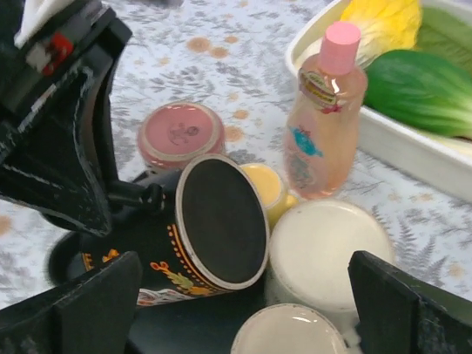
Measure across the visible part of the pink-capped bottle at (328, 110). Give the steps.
Actual size ~ 6.0 cm
Edges: (294, 104), (358, 116)
Size in the image = sqrt((358 - 294)**2 + (116 - 104)**2) = 65 px
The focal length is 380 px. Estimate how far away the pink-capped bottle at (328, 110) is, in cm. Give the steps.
Distance from the camera = focal length * actual size / size in the image = 380 * 6.0 / 65 = 35.1 cm
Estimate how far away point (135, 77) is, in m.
0.577
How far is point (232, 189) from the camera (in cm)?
28.6
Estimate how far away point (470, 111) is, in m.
0.436
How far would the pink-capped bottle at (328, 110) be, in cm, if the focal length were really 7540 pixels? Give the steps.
Distance from the camera = focal length * actual size / size in the image = 7540 * 6.0 / 65 = 696.0 cm
